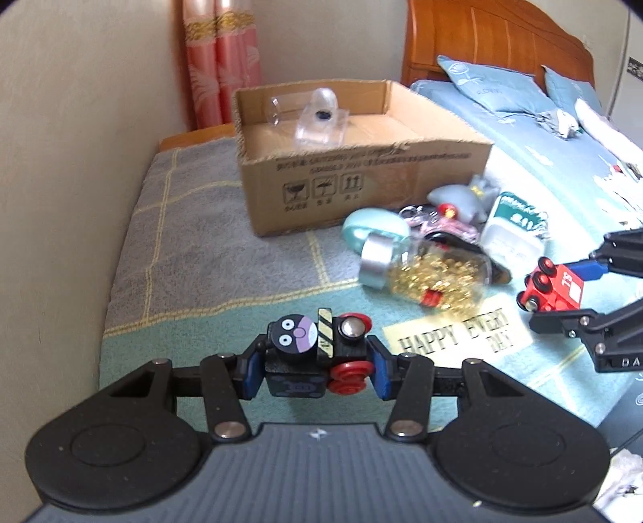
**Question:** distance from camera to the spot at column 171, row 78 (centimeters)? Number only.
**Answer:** 49.4

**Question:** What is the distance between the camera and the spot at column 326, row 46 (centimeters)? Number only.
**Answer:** 111.0

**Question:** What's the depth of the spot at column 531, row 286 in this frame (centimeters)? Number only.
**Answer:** 17.4

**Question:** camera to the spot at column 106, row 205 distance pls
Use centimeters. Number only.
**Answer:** 24.0

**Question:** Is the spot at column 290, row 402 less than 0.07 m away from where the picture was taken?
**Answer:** no

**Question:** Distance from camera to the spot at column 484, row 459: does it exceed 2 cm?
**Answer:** yes

